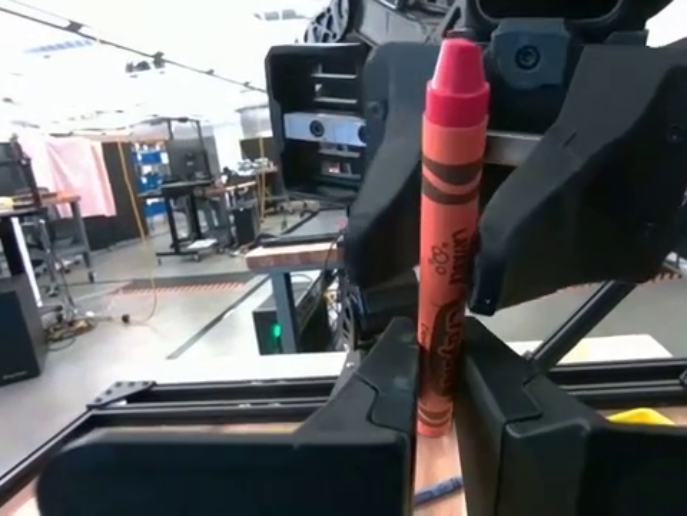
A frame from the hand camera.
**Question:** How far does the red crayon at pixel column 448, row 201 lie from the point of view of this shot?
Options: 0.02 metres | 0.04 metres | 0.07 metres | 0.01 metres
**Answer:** 0.07 metres

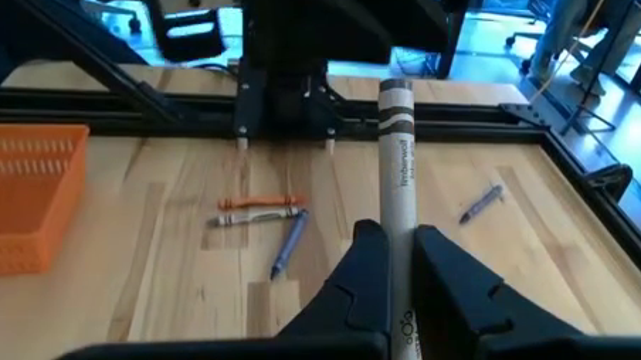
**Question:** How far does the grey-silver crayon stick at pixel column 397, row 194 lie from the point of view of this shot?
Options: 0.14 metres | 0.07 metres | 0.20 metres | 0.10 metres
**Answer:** 0.10 metres

